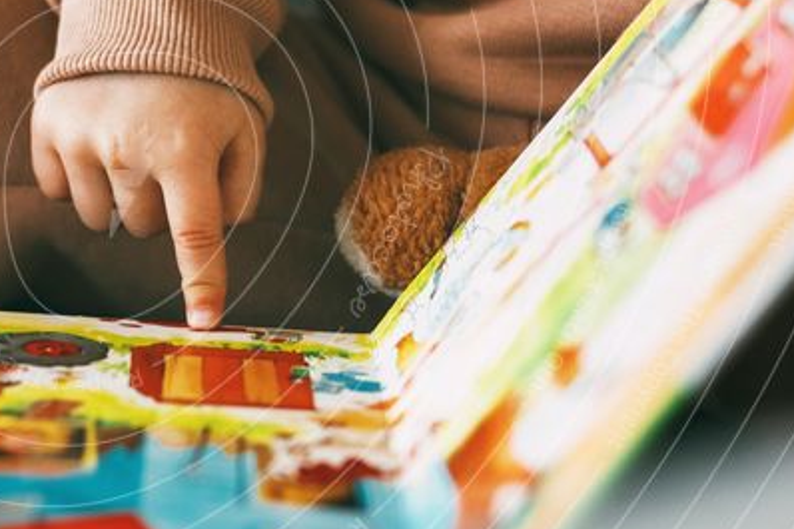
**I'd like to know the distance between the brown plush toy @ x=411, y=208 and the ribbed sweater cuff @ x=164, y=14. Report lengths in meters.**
0.090 m

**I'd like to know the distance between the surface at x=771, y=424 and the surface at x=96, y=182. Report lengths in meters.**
0.189 m

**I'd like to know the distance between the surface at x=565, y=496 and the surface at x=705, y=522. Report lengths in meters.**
0.043 m

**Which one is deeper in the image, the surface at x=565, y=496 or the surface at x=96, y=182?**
the surface at x=96, y=182

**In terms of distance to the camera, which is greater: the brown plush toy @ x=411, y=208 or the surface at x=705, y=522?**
the brown plush toy @ x=411, y=208

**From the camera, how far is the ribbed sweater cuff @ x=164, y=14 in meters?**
0.612 m

